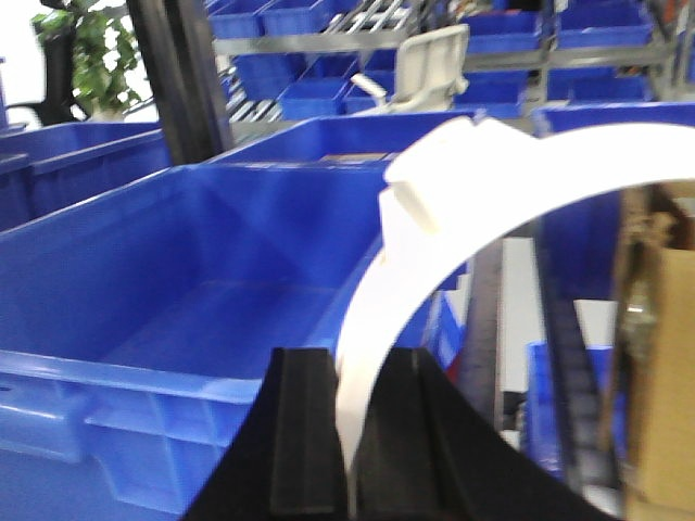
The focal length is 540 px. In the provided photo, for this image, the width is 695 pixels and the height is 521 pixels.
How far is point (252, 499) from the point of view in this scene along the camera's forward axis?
0.072 m

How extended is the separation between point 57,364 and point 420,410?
0.223 metres

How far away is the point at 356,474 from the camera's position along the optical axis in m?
0.091

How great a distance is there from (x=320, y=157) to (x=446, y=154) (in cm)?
100.5

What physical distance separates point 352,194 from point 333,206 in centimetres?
2.8

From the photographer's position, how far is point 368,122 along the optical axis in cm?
107.3

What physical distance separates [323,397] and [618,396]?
0.340 metres

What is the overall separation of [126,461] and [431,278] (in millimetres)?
235

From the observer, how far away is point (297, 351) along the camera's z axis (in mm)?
110

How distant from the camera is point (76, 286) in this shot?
515 mm

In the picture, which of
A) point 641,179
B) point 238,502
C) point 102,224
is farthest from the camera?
point 102,224

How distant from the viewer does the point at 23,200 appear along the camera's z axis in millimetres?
736

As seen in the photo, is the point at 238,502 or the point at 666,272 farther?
the point at 666,272

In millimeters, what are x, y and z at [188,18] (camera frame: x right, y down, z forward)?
(-252, -364, 874)

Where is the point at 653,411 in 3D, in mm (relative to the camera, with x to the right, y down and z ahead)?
(170, 92, 299)

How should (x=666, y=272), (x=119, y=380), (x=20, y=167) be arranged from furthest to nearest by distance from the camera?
(x=20, y=167) > (x=666, y=272) > (x=119, y=380)

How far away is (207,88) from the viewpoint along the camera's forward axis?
92.6 centimetres

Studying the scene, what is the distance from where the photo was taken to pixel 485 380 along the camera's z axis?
46.9 centimetres

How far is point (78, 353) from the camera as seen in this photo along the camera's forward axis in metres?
0.524

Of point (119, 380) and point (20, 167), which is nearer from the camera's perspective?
point (119, 380)

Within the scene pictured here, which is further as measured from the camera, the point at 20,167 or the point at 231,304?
the point at 20,167

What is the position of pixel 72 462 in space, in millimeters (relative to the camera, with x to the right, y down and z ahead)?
(-130, 104, 259)

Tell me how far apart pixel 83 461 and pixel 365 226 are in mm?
417
